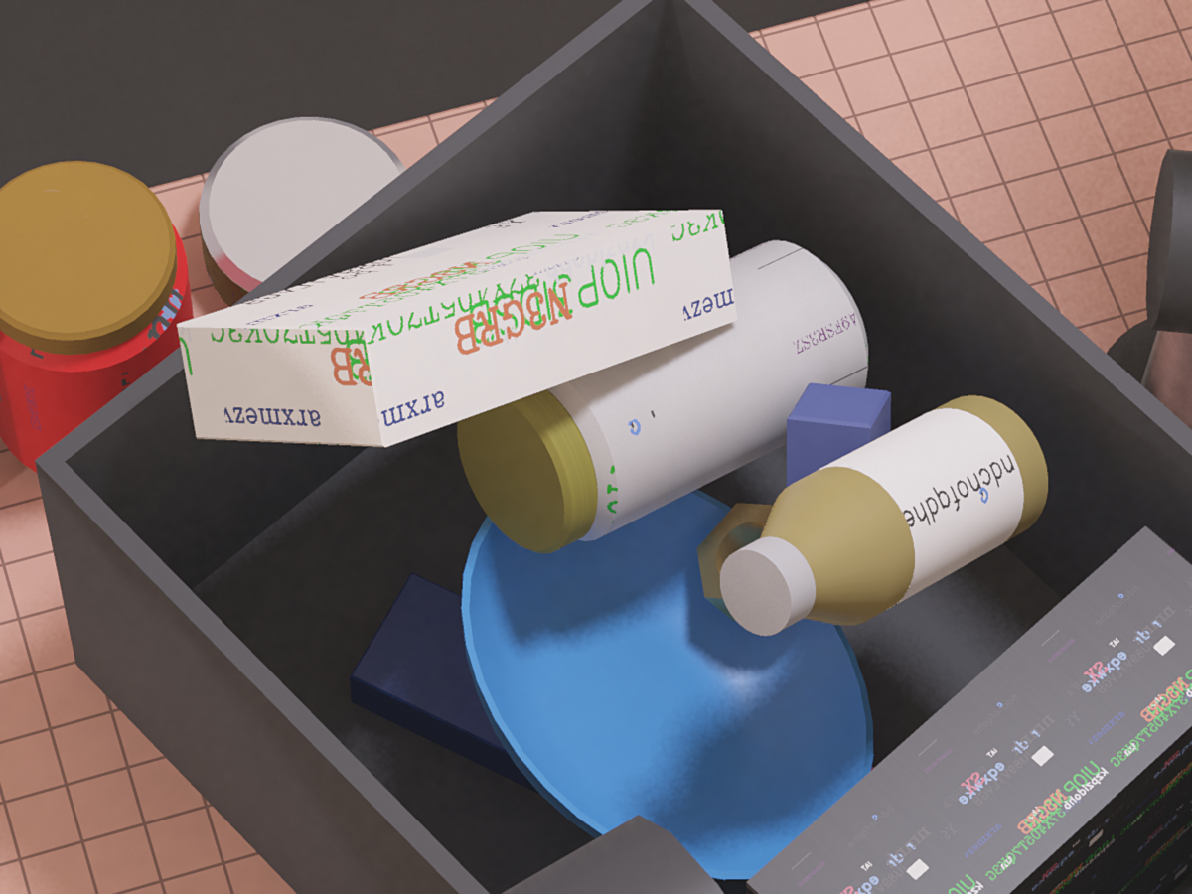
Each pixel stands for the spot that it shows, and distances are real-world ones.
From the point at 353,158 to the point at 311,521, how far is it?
5.78 inches

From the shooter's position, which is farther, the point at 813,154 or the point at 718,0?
the point at 718,0

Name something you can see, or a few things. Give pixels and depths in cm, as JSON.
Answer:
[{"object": "jar", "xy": [667, 409], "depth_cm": 143.4}, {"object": "box", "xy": [456, 327], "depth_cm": 134.9}]

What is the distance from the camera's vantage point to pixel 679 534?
5.005 ft

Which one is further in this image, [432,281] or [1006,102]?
[1006,102]

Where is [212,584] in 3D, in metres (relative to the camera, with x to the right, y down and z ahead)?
(-0.146, 0.052, 1.571)

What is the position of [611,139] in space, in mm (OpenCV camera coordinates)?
(6, -116, 1562)

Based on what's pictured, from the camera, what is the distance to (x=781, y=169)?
1.527 m

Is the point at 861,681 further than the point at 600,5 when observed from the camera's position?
No

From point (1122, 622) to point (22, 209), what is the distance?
1.404 feet

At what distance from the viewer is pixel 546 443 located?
4.636 ft

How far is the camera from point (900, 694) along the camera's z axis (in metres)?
1.559

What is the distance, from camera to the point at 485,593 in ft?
4.807

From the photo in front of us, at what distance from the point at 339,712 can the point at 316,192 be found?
0.210m

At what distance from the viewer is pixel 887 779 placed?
4.506ft

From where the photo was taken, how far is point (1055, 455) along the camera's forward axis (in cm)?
150.3

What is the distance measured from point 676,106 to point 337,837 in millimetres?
323

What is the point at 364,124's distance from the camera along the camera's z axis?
7.914ft
